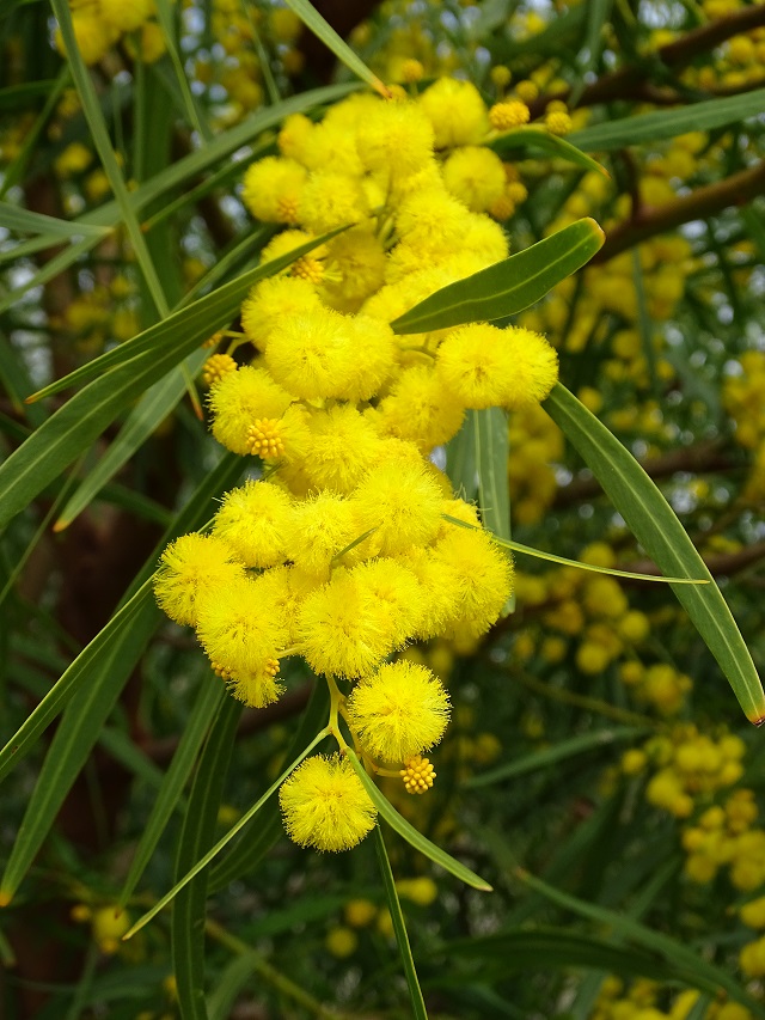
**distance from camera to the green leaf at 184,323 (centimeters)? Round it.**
23 cm, roughly.

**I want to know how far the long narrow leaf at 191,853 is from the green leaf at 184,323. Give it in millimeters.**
About 81 mm apart.

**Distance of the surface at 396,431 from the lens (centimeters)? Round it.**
The depth is 23 cm.

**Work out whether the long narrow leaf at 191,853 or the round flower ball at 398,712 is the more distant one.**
That's the long narrow leaf.

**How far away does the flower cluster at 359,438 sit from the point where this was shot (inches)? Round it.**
The camera is 9 in from the flower cluster at 359,438.

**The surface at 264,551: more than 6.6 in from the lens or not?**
yes

